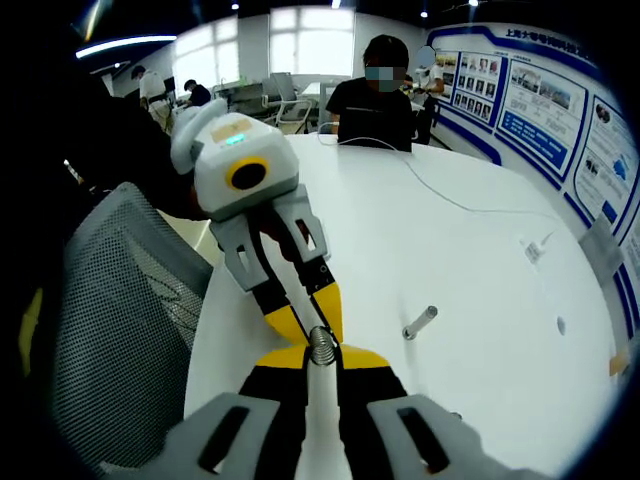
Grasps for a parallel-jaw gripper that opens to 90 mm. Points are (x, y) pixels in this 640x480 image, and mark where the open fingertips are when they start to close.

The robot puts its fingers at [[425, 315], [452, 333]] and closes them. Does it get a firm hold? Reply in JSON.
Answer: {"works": false, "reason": "finger_hits_object"}

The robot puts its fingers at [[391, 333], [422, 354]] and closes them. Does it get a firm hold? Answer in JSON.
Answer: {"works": false, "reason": "misses"}

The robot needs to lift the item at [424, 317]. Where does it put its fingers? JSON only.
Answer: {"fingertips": [[418, 341], [421, 309]]}

